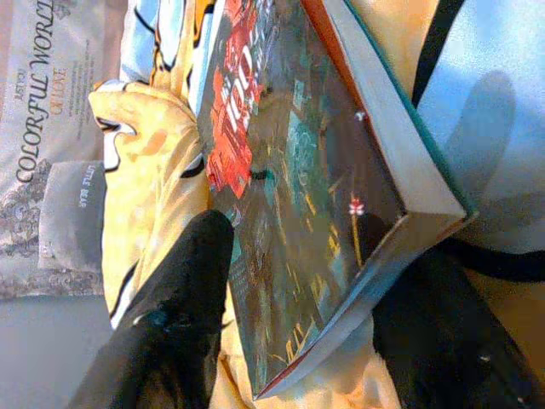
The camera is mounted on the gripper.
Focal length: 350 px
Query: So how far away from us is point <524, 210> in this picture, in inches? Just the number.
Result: 3.1
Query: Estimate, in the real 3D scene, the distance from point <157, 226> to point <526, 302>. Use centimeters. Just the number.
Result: 21.3
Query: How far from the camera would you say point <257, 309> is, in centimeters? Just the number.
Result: 14.1
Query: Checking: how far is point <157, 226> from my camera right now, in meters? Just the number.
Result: 0.241
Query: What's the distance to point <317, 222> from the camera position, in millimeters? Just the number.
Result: 86
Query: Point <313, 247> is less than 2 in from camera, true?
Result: No
